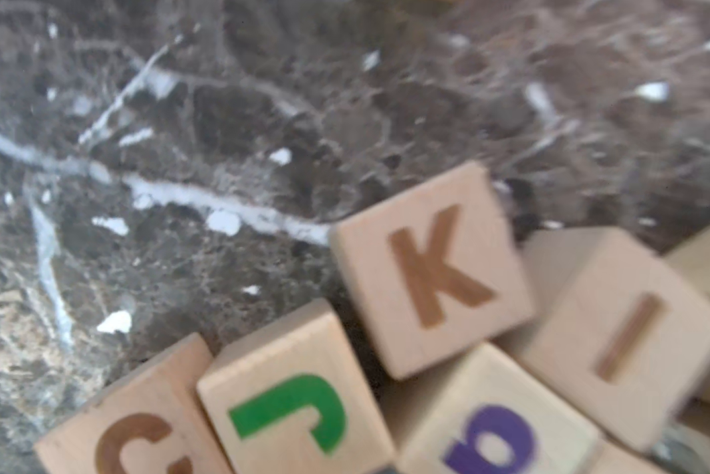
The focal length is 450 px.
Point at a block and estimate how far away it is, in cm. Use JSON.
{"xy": [424, 252], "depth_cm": 8.3}
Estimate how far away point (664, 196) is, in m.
0.113
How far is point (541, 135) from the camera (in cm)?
11.2
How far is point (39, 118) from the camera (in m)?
0.110
